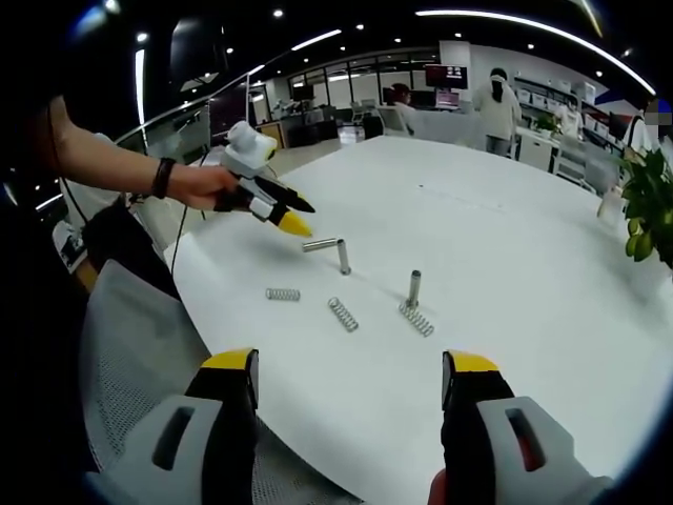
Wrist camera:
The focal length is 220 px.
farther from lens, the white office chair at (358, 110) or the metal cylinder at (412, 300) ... the white office chair
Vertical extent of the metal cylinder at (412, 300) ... 5.6 cm
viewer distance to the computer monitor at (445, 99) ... 250.8 cm
